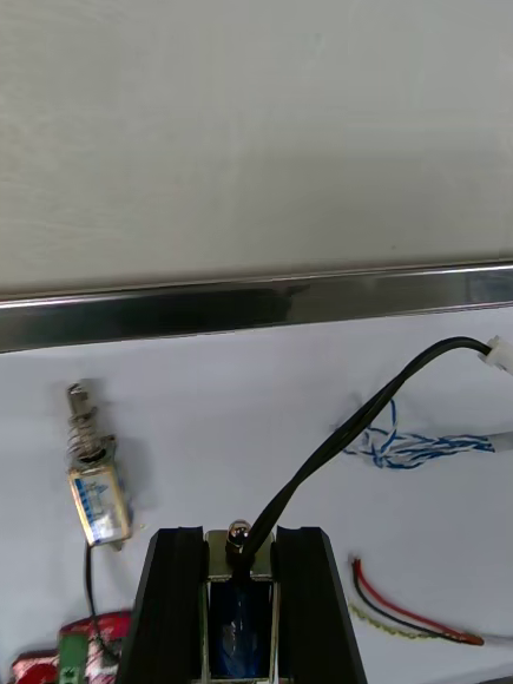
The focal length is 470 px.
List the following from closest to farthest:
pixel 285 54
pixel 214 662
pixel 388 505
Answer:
pixel 214 662, pixel 285 54, pixel 388 505

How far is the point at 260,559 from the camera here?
3.90 inches

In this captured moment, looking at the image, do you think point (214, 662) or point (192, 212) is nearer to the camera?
point (214, 662)

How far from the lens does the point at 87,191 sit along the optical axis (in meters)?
0.121

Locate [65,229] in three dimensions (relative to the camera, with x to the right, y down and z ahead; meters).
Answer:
(-0.052, -0.031, 0.123)

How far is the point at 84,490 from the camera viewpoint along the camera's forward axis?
13.6 cm

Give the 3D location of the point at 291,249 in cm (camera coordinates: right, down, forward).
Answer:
(1.1, -2.8, 14.0)

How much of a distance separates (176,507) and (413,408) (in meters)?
0.092

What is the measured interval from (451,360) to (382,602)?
116mm

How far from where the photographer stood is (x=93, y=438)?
0.451ft

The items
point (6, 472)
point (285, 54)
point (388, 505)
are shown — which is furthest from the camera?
point (388, 505)

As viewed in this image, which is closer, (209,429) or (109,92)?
(109,92)

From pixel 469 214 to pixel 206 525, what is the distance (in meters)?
0.140

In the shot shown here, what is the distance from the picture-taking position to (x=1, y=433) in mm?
138

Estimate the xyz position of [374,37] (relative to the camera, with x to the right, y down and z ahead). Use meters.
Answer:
(0.032, -0.084, 0.124)

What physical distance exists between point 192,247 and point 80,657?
15.1cm

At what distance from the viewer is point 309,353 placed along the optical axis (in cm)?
15.3

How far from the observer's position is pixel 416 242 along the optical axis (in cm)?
14.9

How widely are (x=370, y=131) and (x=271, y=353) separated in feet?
0.239

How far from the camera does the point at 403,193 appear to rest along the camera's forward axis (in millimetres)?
142

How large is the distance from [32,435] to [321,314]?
9.7 centimetres

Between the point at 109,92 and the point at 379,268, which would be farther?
the point at 379,268

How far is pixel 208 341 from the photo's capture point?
5.63 inches
